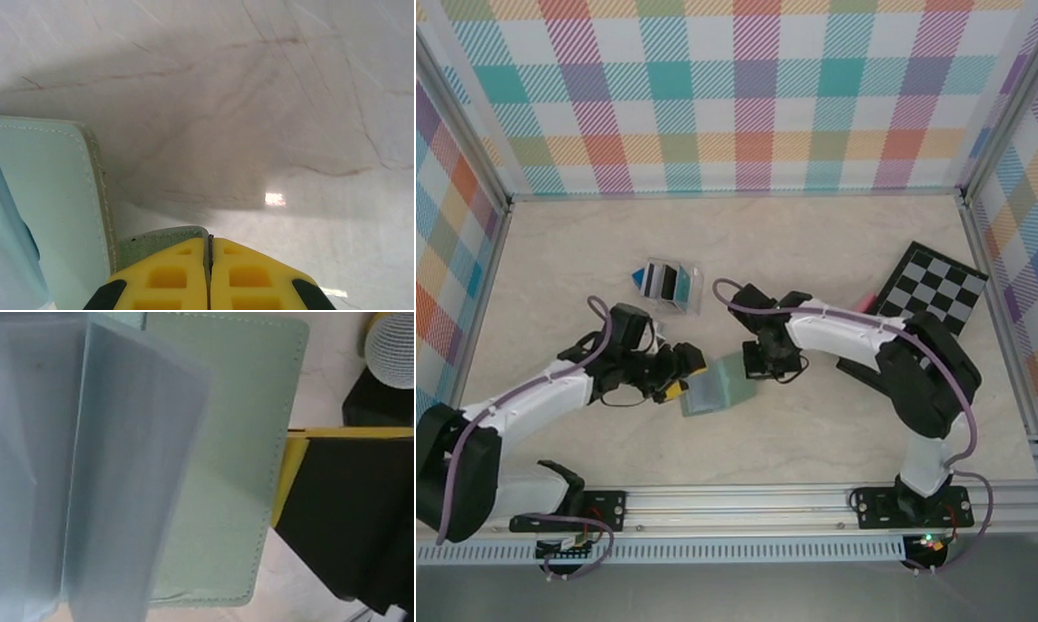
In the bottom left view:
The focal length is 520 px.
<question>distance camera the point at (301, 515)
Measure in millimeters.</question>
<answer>I'd estimate 185 millimeters.</answer>
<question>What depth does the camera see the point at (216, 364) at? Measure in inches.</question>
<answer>Roughly 6.4 inches from the viewpoint.</answer>
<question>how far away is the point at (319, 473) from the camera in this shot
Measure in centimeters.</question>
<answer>18.0 centimeters.</answer>
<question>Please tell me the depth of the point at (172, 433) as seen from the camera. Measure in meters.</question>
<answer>That's 0.128 meters.</answer>
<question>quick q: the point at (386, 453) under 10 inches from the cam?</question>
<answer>yes</answer>
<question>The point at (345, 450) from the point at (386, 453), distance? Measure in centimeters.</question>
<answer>About 1.2 centimeters apart.</answer>
